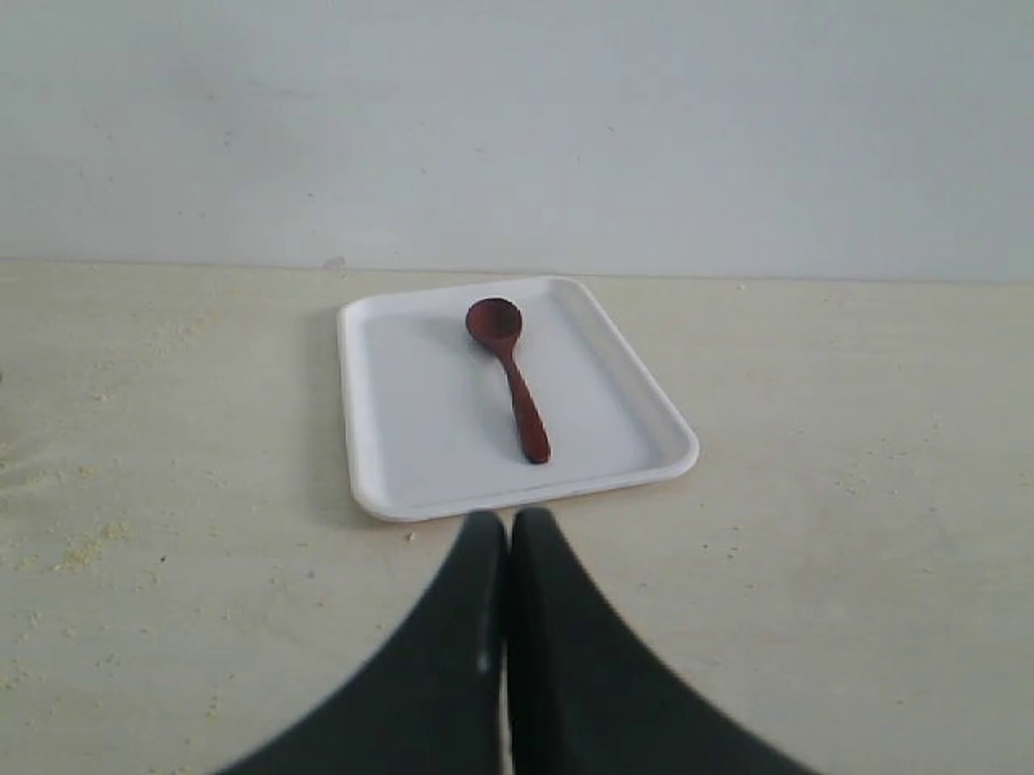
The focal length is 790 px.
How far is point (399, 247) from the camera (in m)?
0.678
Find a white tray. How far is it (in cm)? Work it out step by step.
Pixel: (428, 415)
Edge pixels: (346, 414), (652, 376)
Span in pixels = √((652 − 346)² + (414 − 376)²) = 308 px
Real span ≈ 19.7 cm
Distance = focal length × real span / span in pixels = 790 × 19.7 / 308 = 50.5 cm
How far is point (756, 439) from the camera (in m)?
0.476
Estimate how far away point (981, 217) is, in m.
0.627
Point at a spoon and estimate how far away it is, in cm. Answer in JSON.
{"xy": [493, 322], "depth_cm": 57.5}
